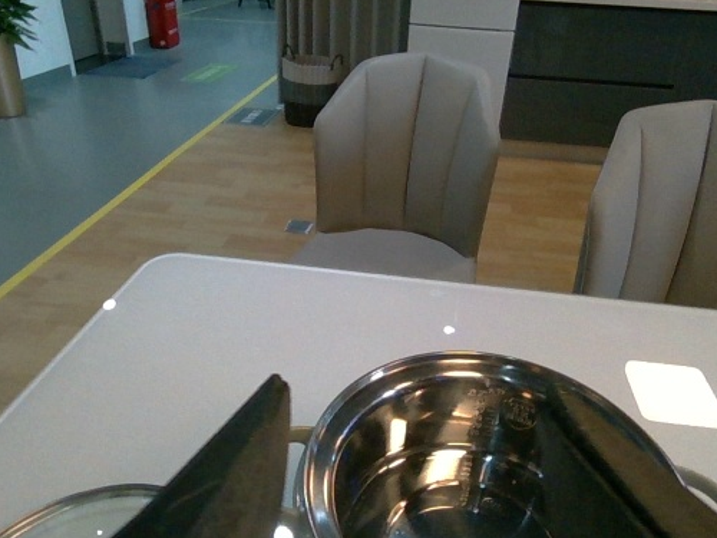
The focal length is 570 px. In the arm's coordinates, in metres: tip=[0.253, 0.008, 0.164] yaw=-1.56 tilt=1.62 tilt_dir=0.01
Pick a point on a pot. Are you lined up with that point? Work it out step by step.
Pot: at (462, 499)
Spot straight below the gripper: below the picture
Gap right in the picture ≈ 0.081 m
Gap up in the picture ≈ 0.234 m
Picture right, in the arm's axes = (cos(yaw), sin(yaw)) = (cos(-1.56), sin(-1.56)) = (0.011, -1.000)
Picture up, in the arm's axes = (-sin(yaw), cos(yaw)) = (1.000, 0.011)
Move = gap right × picture right + gap up × picture up = 0.081 × (0.011, -1.000) + 0.234 × (1.000, 0.011) = (0.235, -0.078) m
Target = tip + move = (0.253, 0.008) + (0.235, -0.078) = (0.488, -0.070) m
Length of the move = √(0.235² + (-0.078)²) = 0.248 m
Lined up (within 0.02 m)? 0.248 ≥ 0.02, so no
